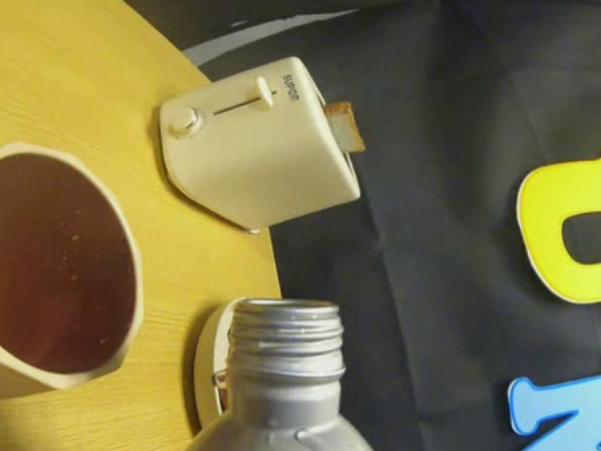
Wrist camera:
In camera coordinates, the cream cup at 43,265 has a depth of 15.7 centimeters.
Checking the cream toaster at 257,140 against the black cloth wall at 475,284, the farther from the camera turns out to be the black cloth wall.
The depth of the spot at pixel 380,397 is 64.8 centimeters.
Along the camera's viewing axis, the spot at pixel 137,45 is 48.1 centimeters out.
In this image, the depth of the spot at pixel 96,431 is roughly 20.7 centimeters.
